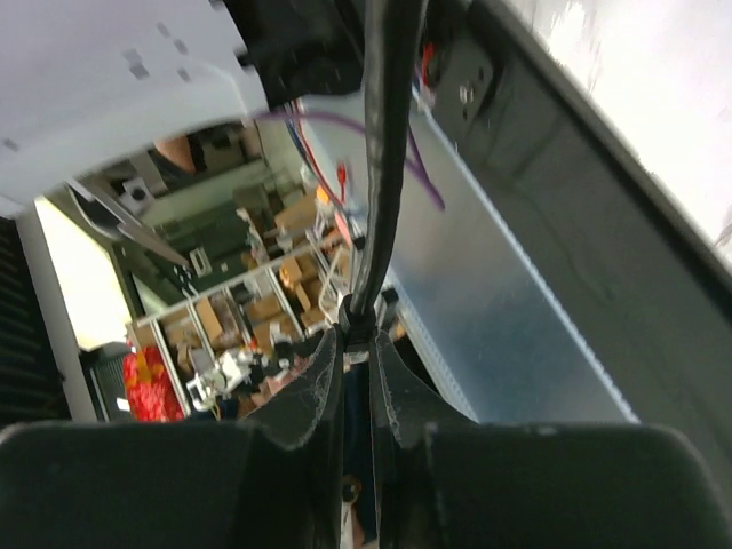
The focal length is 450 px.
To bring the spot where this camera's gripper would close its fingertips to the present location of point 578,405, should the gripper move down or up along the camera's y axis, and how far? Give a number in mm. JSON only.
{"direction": "down", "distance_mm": 96}

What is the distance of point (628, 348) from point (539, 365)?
5.31 inches

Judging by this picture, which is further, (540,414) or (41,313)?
(41,313)

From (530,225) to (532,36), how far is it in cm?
13.4

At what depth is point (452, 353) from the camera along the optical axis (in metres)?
0.655

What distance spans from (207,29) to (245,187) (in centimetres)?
519.7

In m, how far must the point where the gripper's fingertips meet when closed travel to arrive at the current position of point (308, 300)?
4.019

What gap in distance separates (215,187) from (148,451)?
5.555 metres

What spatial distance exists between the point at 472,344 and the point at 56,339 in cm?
443.3

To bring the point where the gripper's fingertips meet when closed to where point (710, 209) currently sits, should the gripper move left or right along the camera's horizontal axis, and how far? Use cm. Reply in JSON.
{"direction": "right", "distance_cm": 16.9}

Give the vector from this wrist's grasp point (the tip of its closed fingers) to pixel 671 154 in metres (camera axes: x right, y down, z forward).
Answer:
(0.155, -0.080, 0.070)

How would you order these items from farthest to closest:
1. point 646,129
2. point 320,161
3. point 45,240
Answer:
point 45,240 > point 320,161 > point 646,129

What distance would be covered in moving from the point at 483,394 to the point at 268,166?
5.043 metres

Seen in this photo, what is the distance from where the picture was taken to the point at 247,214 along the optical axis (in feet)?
16.343

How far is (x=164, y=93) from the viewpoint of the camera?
0.909 ft

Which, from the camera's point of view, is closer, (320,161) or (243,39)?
(243,39)

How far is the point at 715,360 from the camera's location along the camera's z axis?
9.63 inches

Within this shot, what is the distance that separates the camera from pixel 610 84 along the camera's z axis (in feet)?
0.765

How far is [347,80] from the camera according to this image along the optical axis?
32.5cm

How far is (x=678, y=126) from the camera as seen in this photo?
21.0cm

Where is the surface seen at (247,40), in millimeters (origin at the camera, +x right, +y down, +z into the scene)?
(-73, -148, 280)

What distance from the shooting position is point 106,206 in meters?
0.588

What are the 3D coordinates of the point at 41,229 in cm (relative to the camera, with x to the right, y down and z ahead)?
(-296.4, -42.4, 407.4)

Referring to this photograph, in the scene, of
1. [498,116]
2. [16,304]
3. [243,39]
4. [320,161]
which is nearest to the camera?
[243,39]

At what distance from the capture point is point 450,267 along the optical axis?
0.526m

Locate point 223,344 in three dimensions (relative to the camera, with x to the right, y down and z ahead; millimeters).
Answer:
(-1261, 625, 4019)

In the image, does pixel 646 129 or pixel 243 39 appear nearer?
pixel 646 129
